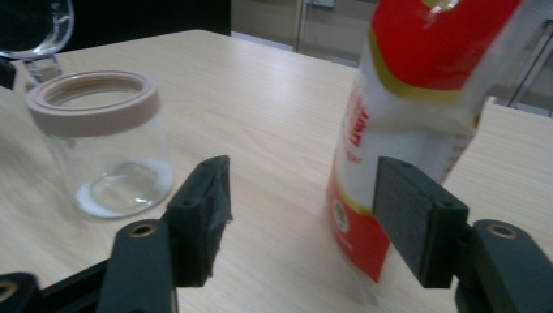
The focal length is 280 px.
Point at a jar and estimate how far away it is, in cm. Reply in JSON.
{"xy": [94, 107], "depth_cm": 17.1}
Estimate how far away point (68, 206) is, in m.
0.234
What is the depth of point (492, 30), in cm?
9.3
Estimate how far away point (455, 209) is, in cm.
6.7
